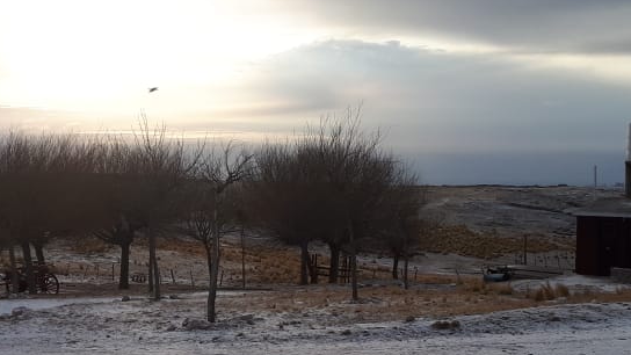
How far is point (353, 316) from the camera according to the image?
64.3 feet

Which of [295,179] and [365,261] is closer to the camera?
[295,179]

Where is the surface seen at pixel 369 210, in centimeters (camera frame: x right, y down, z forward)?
(204, 130, 3782)

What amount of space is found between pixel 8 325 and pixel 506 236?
54.0m

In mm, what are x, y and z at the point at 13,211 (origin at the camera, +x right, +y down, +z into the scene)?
(-9474, 1054, 29209)

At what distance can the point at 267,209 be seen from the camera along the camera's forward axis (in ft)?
130

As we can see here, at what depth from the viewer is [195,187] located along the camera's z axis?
34.9 metres

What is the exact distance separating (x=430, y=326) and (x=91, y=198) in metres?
17.5

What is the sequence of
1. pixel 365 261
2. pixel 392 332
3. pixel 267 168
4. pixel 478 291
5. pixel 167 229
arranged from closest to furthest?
pixel 392 332 → pixel 478 291 → pixel 167 229 → pixel 267 168 → pixel 365 261

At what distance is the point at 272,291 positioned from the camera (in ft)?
96.1

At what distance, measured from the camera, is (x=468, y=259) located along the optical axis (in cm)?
5341

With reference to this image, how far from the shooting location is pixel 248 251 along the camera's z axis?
186 feet

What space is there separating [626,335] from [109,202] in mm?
20222

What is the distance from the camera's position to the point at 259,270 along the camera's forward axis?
142 feet

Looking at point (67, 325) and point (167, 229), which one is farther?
point (167, 229)

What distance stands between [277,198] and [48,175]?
414 inches

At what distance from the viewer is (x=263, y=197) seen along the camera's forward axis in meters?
39.7

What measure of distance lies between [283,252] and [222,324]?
42.2 meters

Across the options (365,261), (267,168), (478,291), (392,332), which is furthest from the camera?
(365,261)

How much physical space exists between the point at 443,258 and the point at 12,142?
26.8 metres

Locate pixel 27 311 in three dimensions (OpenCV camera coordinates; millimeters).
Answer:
(-6363, 2964, 20525)

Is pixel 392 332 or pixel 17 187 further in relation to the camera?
pixel 17 187

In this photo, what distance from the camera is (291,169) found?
39.6m
